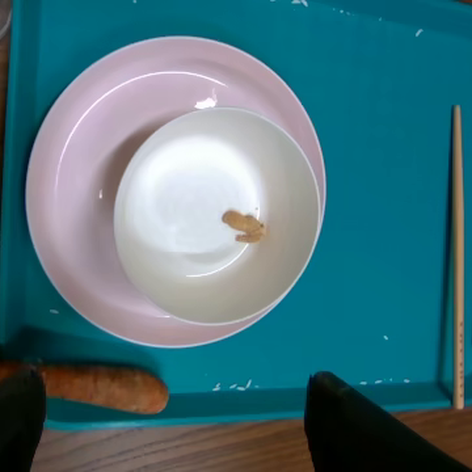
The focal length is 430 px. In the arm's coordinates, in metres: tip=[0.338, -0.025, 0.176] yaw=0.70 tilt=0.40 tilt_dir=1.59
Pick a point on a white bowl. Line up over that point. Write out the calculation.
White bowl: at (220, 163)
Spot straight below the gripper: (102, 252)
Gap right in the image ≈ 0.076 m
Gap up in the image ≈ 0.054 m
Image right, in the arm's axes = (cos(yaw), sin(yaw)) = (cos(0.70), sin(0.70)) = (0.765, 0.644)
Image up, in the arm's axes = (-sin(yaw), cos(yaw)) = (-0.644, 0.765)
Move = gap right × image right + gap up × image up = 0.076 × (0.765, 0.644) + 0.054 × (-0.644, 0.765) = (0.023, 0.090) m
New position = tip + move = (0.338, -0.025) + (0.023, 0.090) = (0.361, 0.065) m
Distance to move = √(0.023² + 0.090²) = 0.093 m
Already lined up (within 0.02 m)? 0.093 ≥ 0.02, so no
